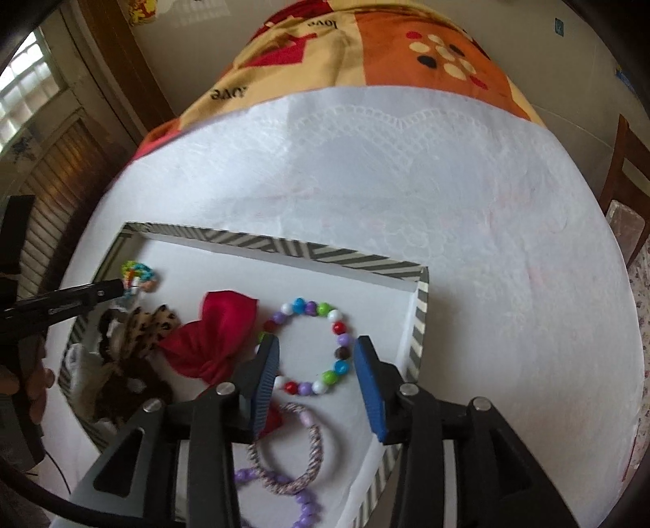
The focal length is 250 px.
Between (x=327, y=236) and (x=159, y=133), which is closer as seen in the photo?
(x=327, y=236)

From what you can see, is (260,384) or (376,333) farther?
(376,333)

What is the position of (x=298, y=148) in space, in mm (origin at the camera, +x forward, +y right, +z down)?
(216, -15, -124)

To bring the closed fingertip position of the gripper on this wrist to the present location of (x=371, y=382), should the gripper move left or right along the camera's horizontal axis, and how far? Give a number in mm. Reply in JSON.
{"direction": "right", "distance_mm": 20}

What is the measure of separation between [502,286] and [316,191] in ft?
0.591

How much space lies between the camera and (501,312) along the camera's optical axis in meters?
0.151

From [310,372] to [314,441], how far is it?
49 millimetres

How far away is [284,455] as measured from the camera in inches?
5.30

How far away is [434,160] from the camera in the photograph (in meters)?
0.192

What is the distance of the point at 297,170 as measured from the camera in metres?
0.216

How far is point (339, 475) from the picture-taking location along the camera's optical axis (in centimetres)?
12.3

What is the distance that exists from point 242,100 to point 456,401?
0.386 meters

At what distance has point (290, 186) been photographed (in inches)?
8.52

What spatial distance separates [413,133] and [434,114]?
0.124ft

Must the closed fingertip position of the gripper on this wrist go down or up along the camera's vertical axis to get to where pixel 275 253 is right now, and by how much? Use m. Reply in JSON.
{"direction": "up", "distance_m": 0.055}

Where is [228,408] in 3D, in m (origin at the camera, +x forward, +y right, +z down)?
(0.069, -0.028, 0.042)

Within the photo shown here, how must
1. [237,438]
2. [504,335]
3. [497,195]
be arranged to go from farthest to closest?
1. [497,195]
2. [504,335]
3. [237,438]

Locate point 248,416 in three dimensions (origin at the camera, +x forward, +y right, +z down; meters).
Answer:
(0.067, -0.020, 0.043)

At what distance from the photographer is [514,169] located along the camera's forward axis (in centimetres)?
17.5

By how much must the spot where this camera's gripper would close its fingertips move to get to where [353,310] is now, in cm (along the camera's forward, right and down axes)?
(4.6, 2.7, -1.3)

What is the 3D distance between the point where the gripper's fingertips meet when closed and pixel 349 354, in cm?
4.0

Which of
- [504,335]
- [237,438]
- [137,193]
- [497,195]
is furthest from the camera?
[137,193]

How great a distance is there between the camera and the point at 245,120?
0.788 feet

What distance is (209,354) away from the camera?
0.156 m

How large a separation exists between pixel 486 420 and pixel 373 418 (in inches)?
1.55

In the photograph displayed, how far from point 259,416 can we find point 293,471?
0.326ft

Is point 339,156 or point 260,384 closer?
point 260,384
